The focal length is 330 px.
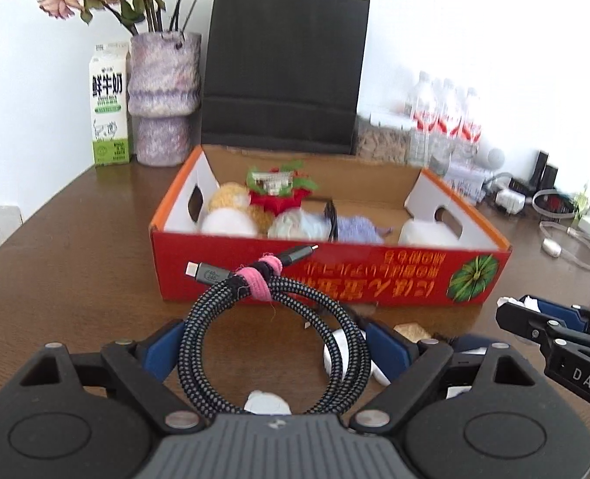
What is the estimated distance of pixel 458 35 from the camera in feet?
1.73

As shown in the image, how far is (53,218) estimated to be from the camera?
0.35m

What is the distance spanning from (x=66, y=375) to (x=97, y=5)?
21.57 inches

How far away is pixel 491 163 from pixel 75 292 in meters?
0.77

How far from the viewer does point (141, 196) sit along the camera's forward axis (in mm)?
429

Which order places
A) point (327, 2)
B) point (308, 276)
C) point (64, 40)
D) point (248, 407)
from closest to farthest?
1. point (248, 407)
2. point (308, 276)
3. point (327, 2)
4. point (64, 40)

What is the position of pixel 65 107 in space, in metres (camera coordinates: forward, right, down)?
(0.547, -0.507, -0.299)

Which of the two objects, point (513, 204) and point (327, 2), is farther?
point (513, 204)

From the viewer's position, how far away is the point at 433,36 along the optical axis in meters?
0.53

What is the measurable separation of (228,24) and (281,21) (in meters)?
0.09

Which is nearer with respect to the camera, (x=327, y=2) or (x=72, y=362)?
(x=72, y=362)

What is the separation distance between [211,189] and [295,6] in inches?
12.86

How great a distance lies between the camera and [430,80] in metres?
0.55

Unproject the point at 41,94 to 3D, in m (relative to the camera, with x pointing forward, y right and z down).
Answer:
(0.519, -0.573, -0.339)

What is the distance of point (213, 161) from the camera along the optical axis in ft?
1.39

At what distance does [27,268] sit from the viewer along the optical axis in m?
0.26

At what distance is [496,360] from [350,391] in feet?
0.21

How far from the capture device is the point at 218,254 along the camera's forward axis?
0.24 meters

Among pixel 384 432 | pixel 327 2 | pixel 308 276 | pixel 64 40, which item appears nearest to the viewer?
pixel 384 432

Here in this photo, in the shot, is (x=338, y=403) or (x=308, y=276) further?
(x=308, y=276)

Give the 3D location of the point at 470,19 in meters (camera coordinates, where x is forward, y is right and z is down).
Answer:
(0.505, 0.387, -0.474)

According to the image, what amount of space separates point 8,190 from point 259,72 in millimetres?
751

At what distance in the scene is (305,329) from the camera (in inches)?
10.04
